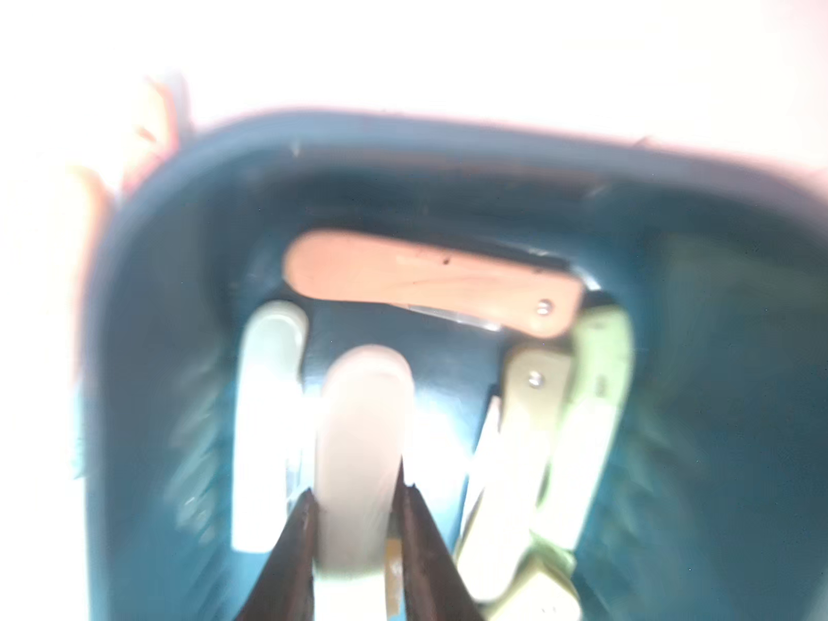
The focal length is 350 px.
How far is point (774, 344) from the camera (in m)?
0.080
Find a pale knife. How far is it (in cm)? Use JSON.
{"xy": [267, 420], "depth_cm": 13.9}
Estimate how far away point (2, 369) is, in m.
0.151
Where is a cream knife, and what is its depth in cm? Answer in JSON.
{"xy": [523, 456], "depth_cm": 13.1}
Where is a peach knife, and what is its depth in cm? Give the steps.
Location: (432, 280)
Edge pixels: (285, 256), (578, 308)
Apparent size = √((578 - 285)² + (308 - 256)²) = 298 px
Real size ≈ 10.2 cm
Distance = focal length × real size / apparent size = 350 × 10.2 / 298 = 12.0 cm
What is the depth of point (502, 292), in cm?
12.0
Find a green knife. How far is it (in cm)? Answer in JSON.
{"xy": [593, 430], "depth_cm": 12.3}
